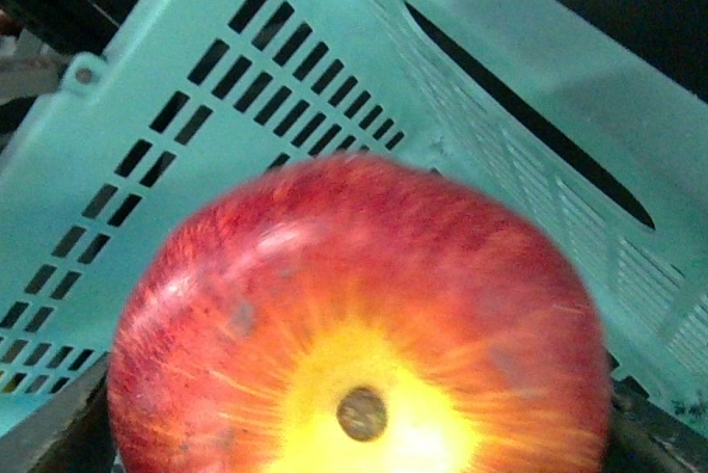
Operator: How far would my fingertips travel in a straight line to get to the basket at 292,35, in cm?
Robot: Something like 22.5 cm.
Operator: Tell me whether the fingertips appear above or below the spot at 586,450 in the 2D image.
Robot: The fingertips appear above the spot at 586,450 in the 2D image.
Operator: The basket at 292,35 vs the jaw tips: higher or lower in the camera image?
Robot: In the camera image, the basket at 292,35 appears higher than the jaw tips.
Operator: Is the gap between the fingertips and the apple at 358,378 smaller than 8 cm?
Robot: yep
